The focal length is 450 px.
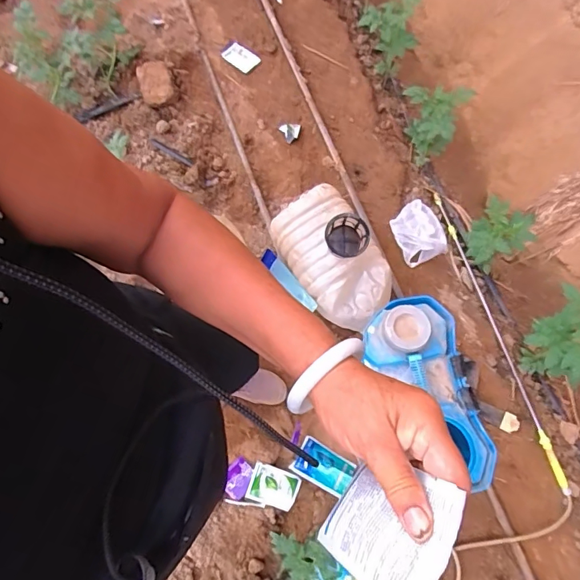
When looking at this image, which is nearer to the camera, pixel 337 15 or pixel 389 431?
pixel 389 431

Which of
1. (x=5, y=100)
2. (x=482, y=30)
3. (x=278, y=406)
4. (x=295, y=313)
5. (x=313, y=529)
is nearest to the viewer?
(x=5, y=100)

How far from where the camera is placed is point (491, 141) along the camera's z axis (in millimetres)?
1493

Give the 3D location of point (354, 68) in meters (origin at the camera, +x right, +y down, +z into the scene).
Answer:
(0.238, -0.821, 1.677)

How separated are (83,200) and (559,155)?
4.694ft

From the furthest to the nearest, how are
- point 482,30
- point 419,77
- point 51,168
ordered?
point 419,77 → point 482,30 → point 51,168

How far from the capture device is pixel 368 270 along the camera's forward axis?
121.9 centimetres

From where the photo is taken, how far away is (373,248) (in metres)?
1.223

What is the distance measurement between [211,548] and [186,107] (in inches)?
54.55

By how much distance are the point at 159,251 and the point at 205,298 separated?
0.056m

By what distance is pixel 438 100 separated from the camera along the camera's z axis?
1320mm

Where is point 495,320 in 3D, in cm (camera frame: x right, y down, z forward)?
(63.9, 9.5, 140.3)

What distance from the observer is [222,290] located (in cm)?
37.0

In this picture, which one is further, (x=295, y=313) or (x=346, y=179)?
(x=346, y=179)

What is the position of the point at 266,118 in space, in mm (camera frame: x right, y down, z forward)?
(-83, -613, 1616)

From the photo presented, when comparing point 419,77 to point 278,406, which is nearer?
point 278,406

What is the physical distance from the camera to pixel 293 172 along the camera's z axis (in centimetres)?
152.9

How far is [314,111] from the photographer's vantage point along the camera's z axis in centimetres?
159.9

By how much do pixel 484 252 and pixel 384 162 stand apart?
49.5 cm

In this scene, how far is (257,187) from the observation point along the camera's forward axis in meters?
1.489

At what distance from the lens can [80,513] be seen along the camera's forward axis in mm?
351

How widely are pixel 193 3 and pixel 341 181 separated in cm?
95.9

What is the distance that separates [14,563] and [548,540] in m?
1.279
